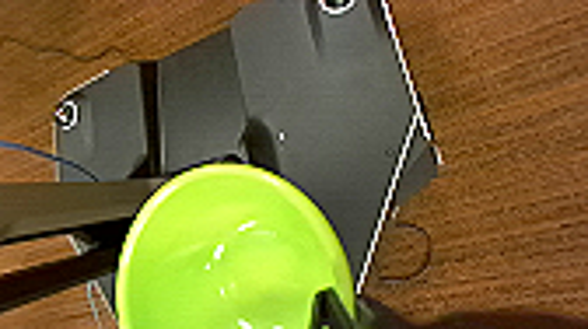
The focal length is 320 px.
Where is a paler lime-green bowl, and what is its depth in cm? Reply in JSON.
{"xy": [232, 253], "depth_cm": 17.3}
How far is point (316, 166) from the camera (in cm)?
42.3
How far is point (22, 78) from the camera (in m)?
1.022
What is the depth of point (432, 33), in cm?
61.4
